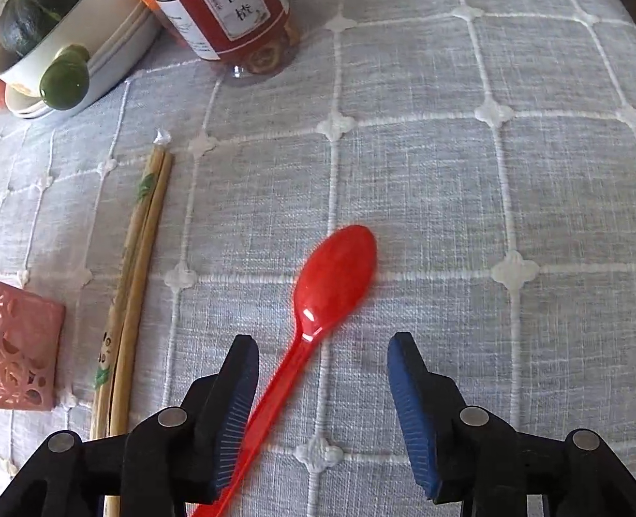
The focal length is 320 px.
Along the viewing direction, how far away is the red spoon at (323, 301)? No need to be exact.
about 0.14 m
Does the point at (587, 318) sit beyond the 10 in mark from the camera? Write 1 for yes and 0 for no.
0
